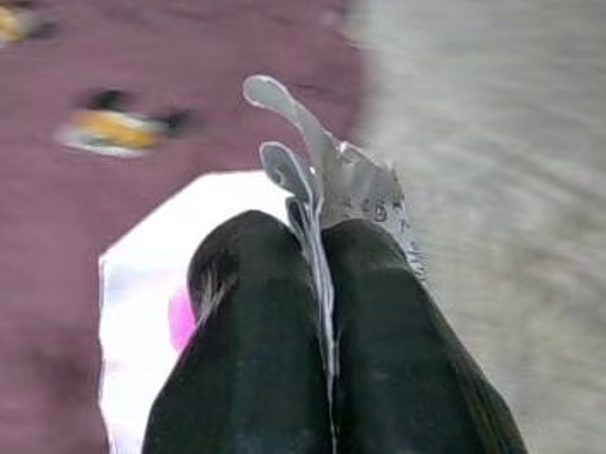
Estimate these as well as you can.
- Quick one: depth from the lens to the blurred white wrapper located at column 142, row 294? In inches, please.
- 4.8 in
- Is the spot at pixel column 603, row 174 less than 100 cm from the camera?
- yes
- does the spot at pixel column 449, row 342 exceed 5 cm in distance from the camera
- yes
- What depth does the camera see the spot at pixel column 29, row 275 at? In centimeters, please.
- 56.0 cm
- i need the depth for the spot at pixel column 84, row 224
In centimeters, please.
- 60.5 cm
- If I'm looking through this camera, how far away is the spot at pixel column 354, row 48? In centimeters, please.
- 83.5 cm
